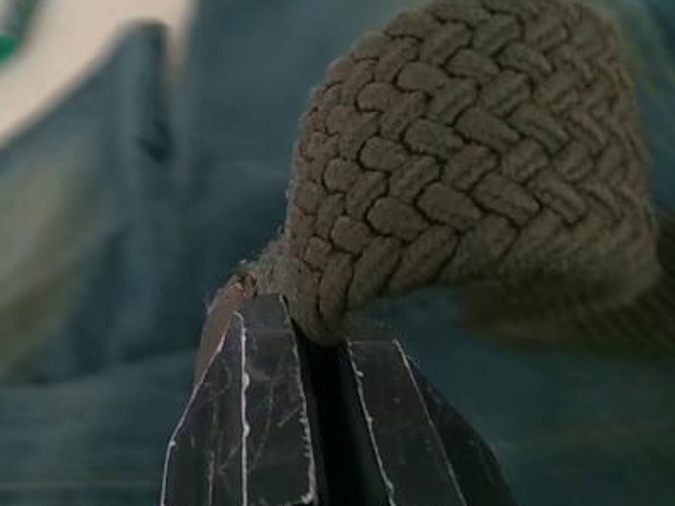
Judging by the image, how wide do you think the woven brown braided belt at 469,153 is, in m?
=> About 0.039 m, judging by the image.
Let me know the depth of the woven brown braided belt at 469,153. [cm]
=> Its depth is about 6.9 cm.
